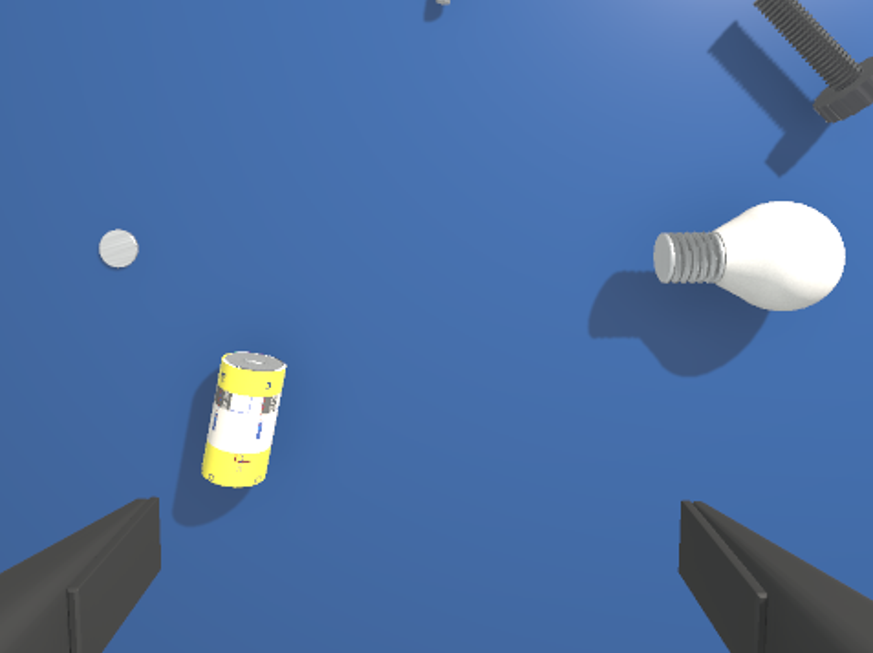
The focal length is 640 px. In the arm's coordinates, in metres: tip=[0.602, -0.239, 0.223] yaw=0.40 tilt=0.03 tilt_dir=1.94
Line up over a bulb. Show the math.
Bulb: at (760, 256)
Spot straight below the gripper: (425, 331)
Offset right in the image ≈ 0.157 m
Offset up in the image ≈ 0.044 m
Image right, in the arm's axes = (cos(yaw), sin(yaw)) = (cos(0.40), sin(0.40)) = (0.921, 0.389)
Image up, in the arm's axes = (-sin(yaw), cos(yaw)) = (-0.389, 0.921)
Move = offset right × image right + offset up × image up = 0.157 × (0.921, 0.389) + 0.044 × (-0.389, 0.921) = (0.127, 0.102) m
Target = tip + move = (0.602, -0.239) + (0.127, 0.102) = (0.729, -0.137) m
Length of the move = √(0.127² + 0.102²) = 0.163 m
Lined up before moving (within 0.02 m)? 0.163 ≥ 0.02, so no
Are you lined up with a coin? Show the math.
Coin: at (118, 247)
Spot straight below the gripper: (425, 331)
Offset right in the image ≈ -0.167 m
Offset up in the image ≈ 0.047 m
Image right, in the arm's axes = (cos(yaw), sin(yaw)) = (cos(0.40), sin(0.40)) = (0.921, 0.389)
Image up, in the arm's axes = (-sin(yaw), cos(yaw)) = (-0.389, 0.921)
Move = offset right × image right + offset up × image up = -0.167 × (0.921, 0.389) + 0.047 × (-0.389, 0.921) = (-0.172, -0.022) m
Target = tip + move = (0.602, -0.239) + (-0.172, -0.022) = (0.430, -0.261) m
Length of the move = √((-0.172)² + (-0.022)²) = 0.173 m
Lined up (within 0.02 m)? 0.173 ≥ 0.02, so no
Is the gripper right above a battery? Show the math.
Battery: at (242, 419)
Spot straight below the gripper: (425, 331)
Offset right in the image ≈ -0.092 m
Offset up in the image ≈ -0.038 m
Image right, in the arm's axes = (cos(yaw), sin(yaw)) = (cos(0.40), sin(0.40)) = (0.921, 0.389)
Image up, in the arm's axes = (-sin(yaw), cos(yaw)) = (-0.389, 0.921)
Move = offset right × image right + offset up × image up = -0.092 × (0.921, 0.389) + (-0.038) × (-0.389, 0.921) = (-0.070, -0.071) m
Target = tip + move = (0.602, -0.239) + (-0.070, -0.071) = (0.532, -0.310) m
Length of the move = √((-0.070)² + (-0.071)²) = 0.100 m
Lined up (within 0.02 m)? 0.100 ≥ 0.02, so no
